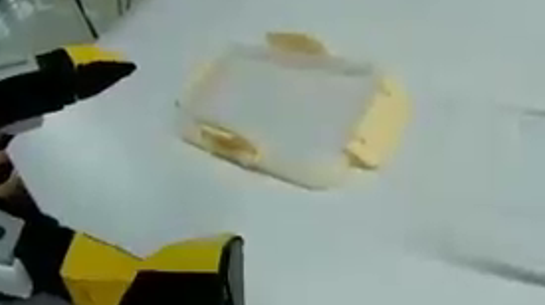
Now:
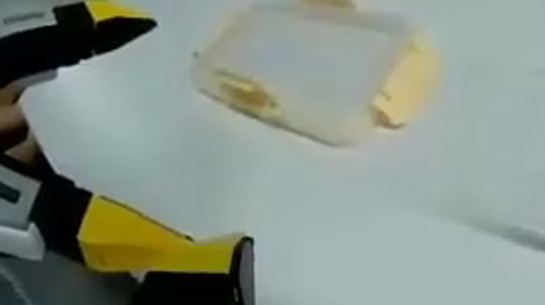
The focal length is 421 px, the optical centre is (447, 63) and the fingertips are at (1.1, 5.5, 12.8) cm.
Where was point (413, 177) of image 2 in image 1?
[390, 216]
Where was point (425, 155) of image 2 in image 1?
[400, 195]
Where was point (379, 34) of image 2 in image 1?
[350, 79]
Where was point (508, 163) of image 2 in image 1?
[481, 199]
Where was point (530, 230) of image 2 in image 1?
[507, 262]
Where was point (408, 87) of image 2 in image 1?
[381, 130]
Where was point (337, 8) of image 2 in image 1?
[309, 55]
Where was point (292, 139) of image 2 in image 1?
[272, 183]
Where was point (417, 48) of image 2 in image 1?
[387, 92]
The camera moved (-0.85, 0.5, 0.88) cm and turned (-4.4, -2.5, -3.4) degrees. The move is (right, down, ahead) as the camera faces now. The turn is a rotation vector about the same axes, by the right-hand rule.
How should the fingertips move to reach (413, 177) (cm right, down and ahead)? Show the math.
Match in image 1: (390, 216)
Lens distortion: too large to triangulate
Depth ≈ 22.2 cm
Right of the camera ≈ -1.8 cm
Down from the camera ≈ 6.2 cm
Offset = (right, down, depth) - fingertips = (-1.8, 6.2, 22.2) - (1.1, 5.5, 12.8) = (-2.9, 0.7, 9.4) cm
Between the fingers? no
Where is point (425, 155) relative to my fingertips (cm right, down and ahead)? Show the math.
Match in image 1: (400, 195)
Lens distortion: too large to triangulate
Depth ≈ 23.2 cm
Right of the camera = (x - centre x) · depth / focal length = (425 - 447) · 23.2 / 421 = -1.2 cm
Down from the camera = (y - centre y) · depth / focal length = (155 - 63) · 23.2 / 421 = 5.1 cm
Offset = (right, down, depth) - fingertips = (-1.2, 5.1, 23.2) - (1.1, 5.5, 12.8) = (-2.3, -0.4, 10.4) cm
Between the fingers? no
